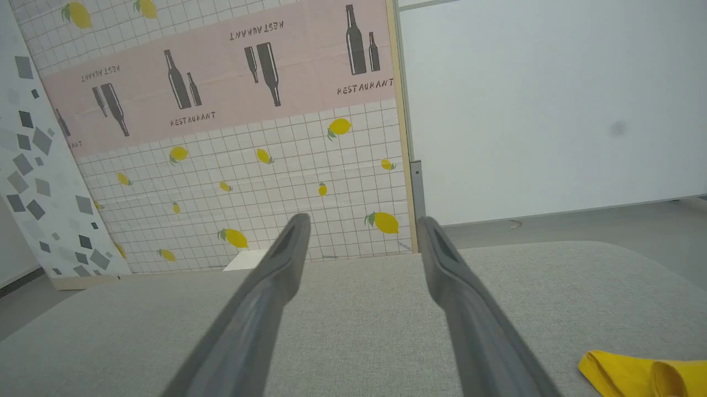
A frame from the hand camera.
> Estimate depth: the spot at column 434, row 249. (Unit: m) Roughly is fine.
0.09
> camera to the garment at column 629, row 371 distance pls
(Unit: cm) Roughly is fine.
20
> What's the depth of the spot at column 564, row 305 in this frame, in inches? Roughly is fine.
12
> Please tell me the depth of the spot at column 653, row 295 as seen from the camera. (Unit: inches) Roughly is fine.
12
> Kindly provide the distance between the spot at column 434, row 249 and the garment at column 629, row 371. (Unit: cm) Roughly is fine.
26
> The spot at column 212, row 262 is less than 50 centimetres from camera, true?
no
